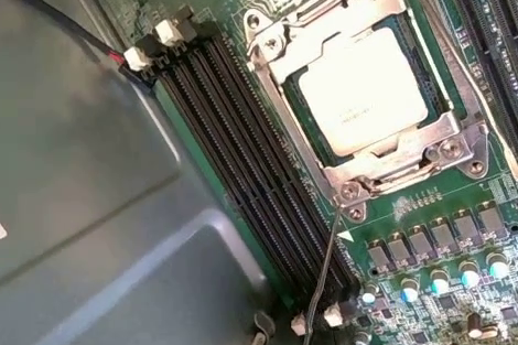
Input: hey which is further back, the thin lever @ (x=322, y=279) or the cpu @ (x=364, y=93)
Output: The thin lever
Input: Would you mind estimating how wide the cpu @ (x=364, y=93) is? No need to be exact. Write numbers in words.
Output: Four centimetres
Input: How far apart, point to point, are the cpu @ (x=364, y=93) and the thin lever @ (x=322, y=279)? No need to be exact. Write numbers in words.
Output: Nine centimetres
